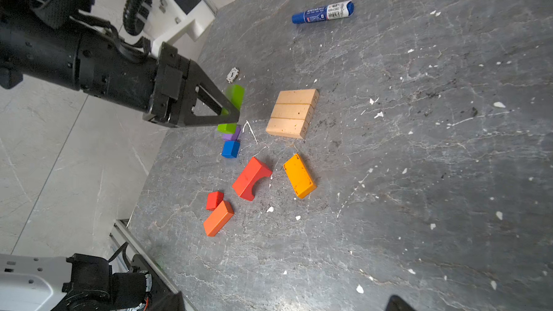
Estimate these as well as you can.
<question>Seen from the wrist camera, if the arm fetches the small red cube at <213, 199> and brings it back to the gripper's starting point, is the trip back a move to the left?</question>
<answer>No</answer>
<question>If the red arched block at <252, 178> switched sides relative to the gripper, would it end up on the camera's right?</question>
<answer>Yes</answer>
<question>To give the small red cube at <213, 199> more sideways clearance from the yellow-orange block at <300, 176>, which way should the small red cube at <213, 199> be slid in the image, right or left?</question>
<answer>Left</answer>
